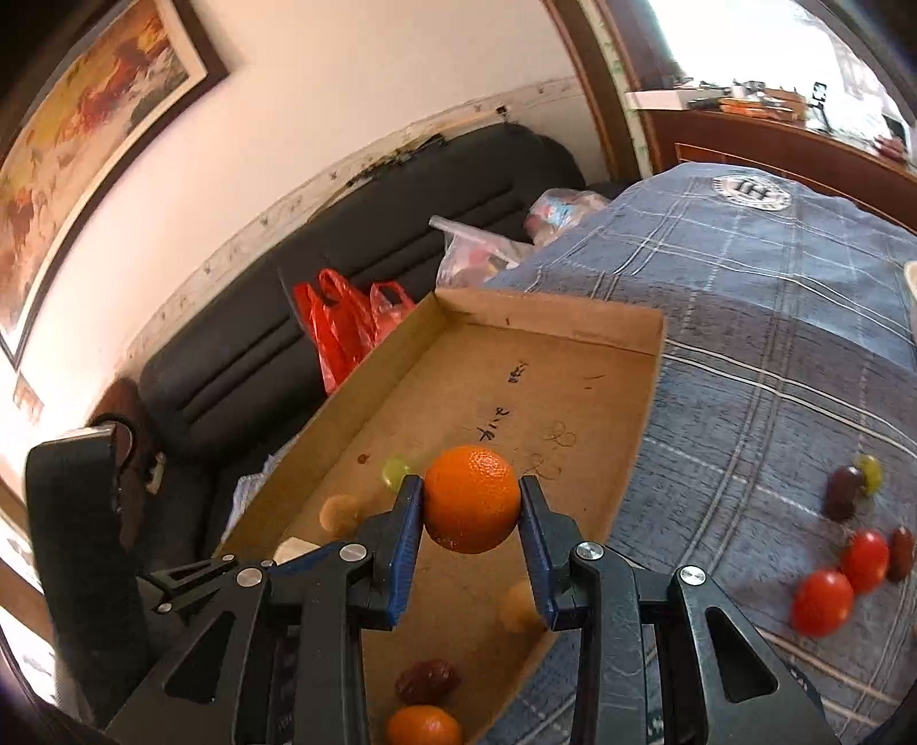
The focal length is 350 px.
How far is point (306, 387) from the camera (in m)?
1.05
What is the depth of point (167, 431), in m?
0.99
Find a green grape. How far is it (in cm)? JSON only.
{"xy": [396, 466], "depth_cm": 21.5}
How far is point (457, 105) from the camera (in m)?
1.00
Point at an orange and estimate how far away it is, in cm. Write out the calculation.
Location: (473, 500)
Endpoints: (424, 499), (520, 499)
Size in the image = 520 - 424 = 96 px
Actual size ~ 3.0 cm
Distance from the camera = focal length * actual size / size in the image = 350 * 3.0 / 96 = 10.9 cm
